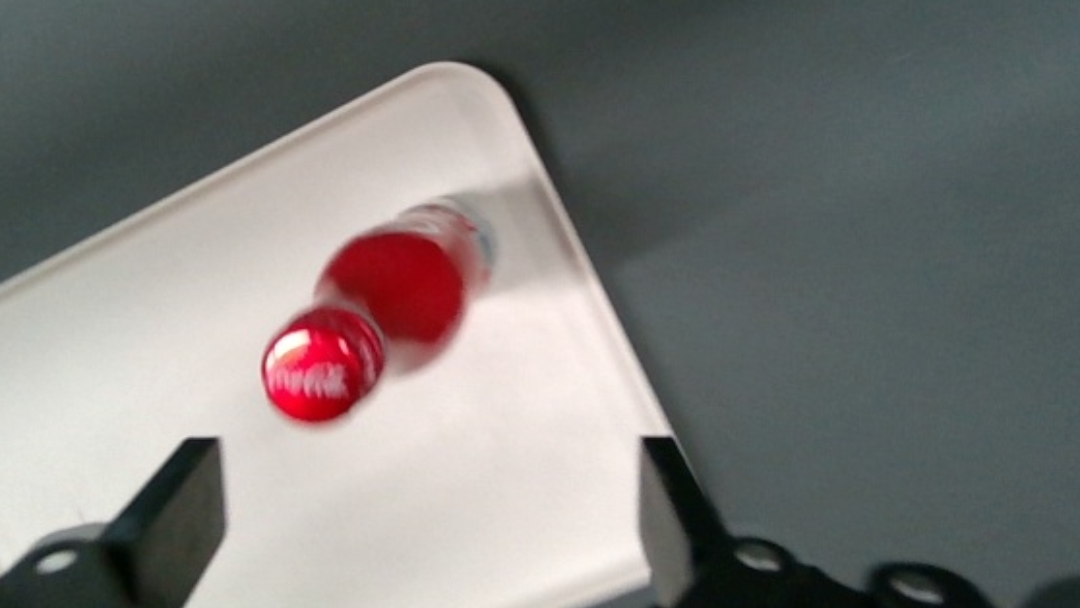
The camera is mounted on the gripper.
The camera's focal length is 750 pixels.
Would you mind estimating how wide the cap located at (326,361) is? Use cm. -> around 3.2 cm
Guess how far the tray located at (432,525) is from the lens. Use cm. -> around 36.8 cm
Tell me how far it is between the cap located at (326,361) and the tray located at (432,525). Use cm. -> around 21.8 cm
